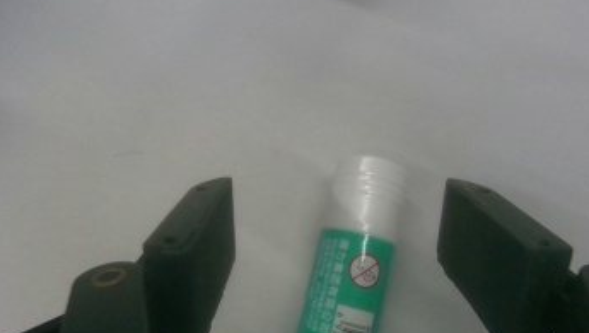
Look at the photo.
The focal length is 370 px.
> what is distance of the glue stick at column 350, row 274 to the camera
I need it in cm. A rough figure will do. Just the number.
11
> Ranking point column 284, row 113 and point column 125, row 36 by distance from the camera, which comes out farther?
point column 125, row 36
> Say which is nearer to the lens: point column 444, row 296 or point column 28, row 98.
point column 444, row 296
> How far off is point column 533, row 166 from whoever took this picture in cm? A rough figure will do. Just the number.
14
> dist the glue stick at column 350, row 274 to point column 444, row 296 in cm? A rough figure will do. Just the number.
4
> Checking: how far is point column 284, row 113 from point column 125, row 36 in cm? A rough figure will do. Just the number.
10
